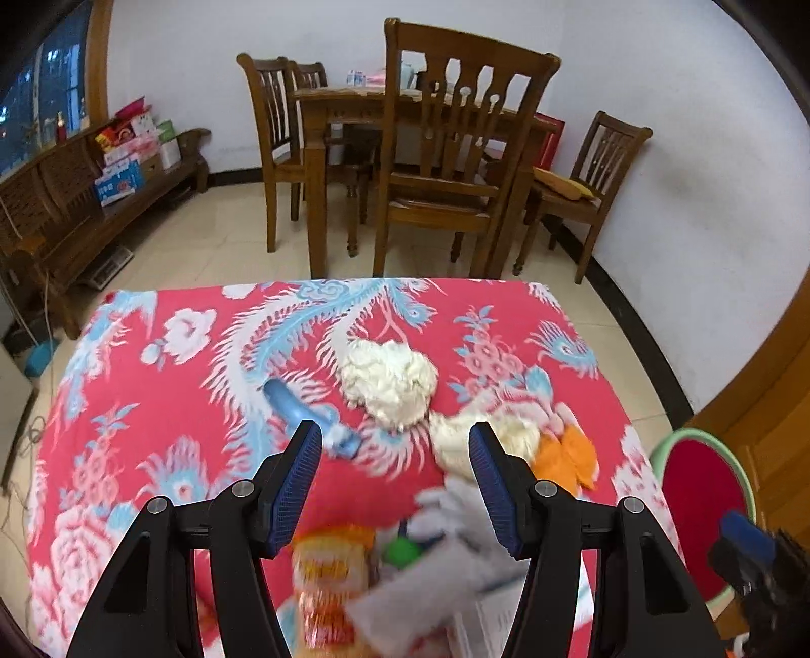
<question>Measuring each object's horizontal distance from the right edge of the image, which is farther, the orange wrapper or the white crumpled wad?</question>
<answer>the white crumpled wad</answer>
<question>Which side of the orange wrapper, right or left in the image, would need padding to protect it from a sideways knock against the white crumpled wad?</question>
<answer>left</answer>
